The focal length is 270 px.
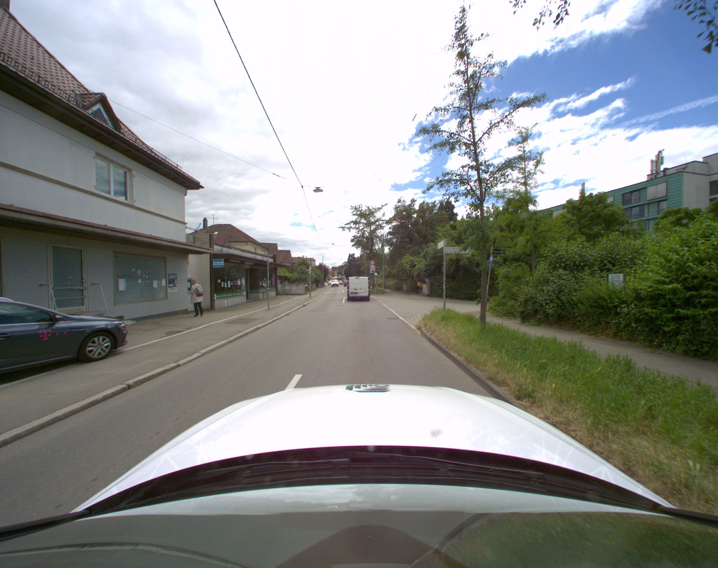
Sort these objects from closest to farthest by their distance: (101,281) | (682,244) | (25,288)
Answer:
(682,244)
(25,288)
(101,281)

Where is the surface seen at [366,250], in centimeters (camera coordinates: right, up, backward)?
(30, 447, -3759)

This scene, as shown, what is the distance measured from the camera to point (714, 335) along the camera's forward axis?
15.1 ft

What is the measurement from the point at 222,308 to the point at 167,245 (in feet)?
24.0

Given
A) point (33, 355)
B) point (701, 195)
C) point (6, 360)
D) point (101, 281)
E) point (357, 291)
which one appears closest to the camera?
point (6, 360)

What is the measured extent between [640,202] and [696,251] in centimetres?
6165

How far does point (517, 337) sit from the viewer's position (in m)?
5.49

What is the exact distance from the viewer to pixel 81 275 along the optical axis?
8486 millimetres

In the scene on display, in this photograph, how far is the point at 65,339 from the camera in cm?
517

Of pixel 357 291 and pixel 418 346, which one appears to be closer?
pixel 418 346

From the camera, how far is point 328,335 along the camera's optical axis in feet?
27.0

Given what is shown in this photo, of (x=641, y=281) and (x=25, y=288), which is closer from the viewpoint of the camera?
(x=641, y=281)

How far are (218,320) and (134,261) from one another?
3.78 m

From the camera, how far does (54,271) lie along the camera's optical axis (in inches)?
303

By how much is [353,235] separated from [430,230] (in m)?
10.8

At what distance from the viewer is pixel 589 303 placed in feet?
24.2

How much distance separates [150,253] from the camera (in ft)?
36.9

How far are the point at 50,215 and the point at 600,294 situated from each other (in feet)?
49.9

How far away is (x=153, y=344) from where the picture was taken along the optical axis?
744cm

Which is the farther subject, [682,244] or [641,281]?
[641,281]

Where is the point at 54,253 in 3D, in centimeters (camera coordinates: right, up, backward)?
(-885, 82, -769)

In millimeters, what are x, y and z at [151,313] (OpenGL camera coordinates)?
(-8902, -1283, -11241)

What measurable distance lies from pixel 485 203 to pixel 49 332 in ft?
28.6
